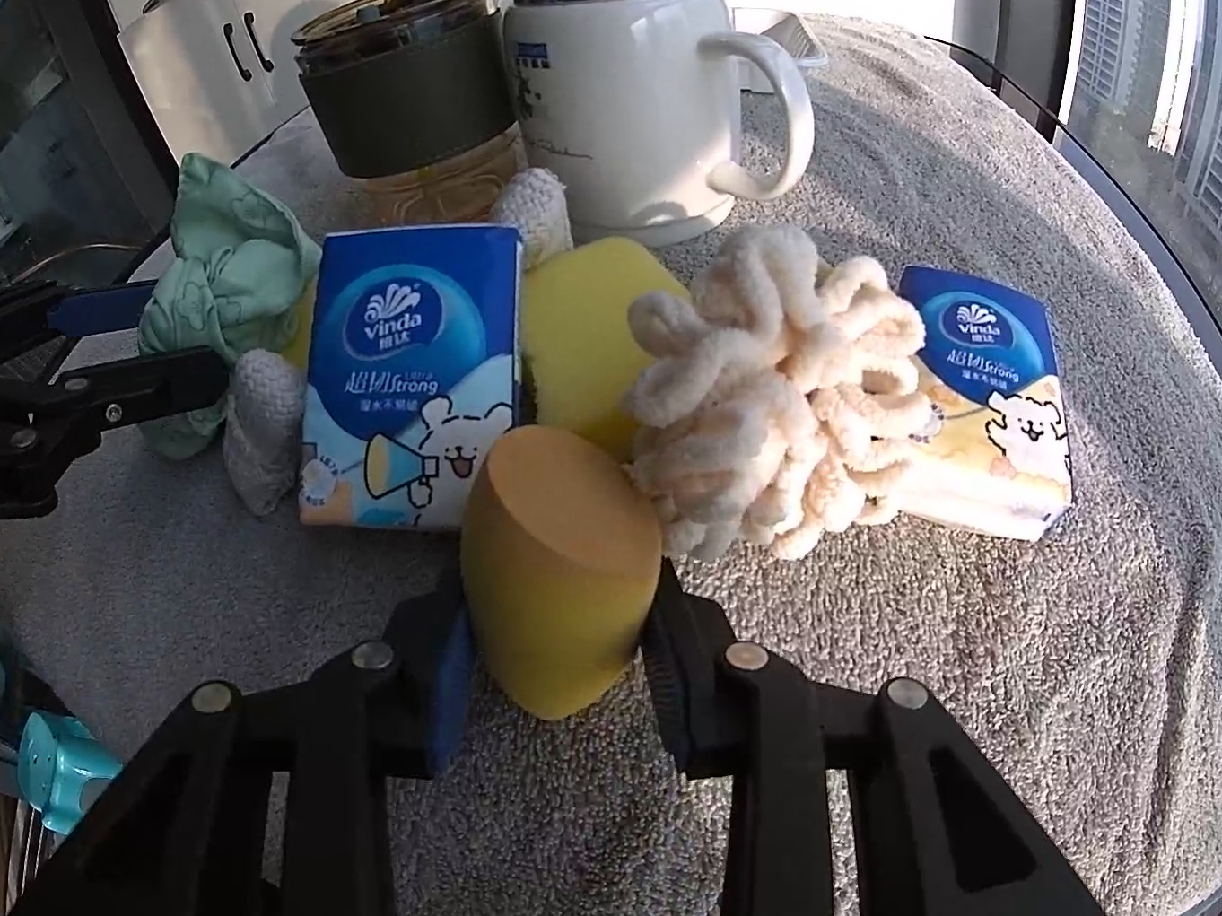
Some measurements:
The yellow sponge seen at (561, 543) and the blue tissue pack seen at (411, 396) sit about 0.055 m from each other.
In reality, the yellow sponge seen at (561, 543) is 0.034 m wide.
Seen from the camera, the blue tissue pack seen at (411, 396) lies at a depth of 0.122 m.
